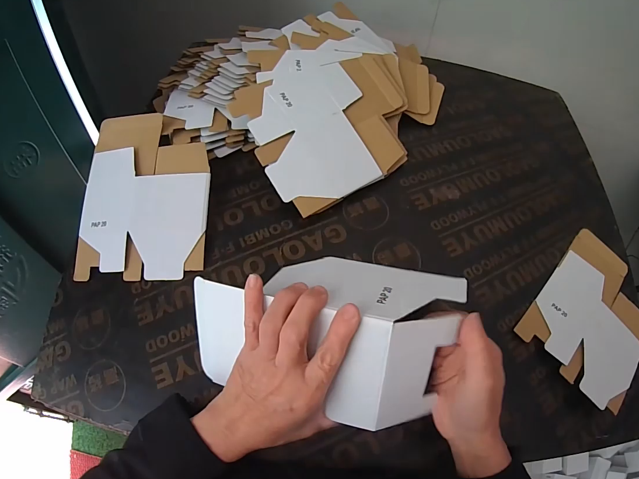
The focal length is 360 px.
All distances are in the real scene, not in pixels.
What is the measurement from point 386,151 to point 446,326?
0.307 meters

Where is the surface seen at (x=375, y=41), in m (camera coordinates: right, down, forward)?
(0.096, -0.373, 0.593)

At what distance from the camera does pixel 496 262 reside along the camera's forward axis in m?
0.452

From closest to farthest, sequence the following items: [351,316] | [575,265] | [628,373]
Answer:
[351,316]
[628,373]
[575,265]

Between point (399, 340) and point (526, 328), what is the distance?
9.90 inches

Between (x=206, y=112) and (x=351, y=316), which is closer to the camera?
(x=351, y=316)

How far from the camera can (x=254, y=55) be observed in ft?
1.699

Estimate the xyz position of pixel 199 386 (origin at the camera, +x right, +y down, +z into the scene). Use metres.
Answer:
(-0.136, 0.160, 0.358)

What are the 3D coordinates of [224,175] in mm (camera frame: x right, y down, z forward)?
(-140, -96, 513)

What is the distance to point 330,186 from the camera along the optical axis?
0.473 m

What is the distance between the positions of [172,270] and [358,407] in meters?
0.282

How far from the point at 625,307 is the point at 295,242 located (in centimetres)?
51.1

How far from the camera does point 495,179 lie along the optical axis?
53.2cm

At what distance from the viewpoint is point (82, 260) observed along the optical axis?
415 millimetres

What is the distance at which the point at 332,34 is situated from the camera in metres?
0.566

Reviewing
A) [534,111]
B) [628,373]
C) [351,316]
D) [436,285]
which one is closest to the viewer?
[351,316]

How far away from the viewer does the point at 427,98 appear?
58.4cm

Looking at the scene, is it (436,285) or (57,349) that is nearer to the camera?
(436,285)

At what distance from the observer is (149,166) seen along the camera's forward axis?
464 millimetres

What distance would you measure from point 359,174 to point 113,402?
0.431 meters

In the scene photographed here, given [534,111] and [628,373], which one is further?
[534,111]

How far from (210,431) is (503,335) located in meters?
0.357

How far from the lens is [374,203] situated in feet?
1.618
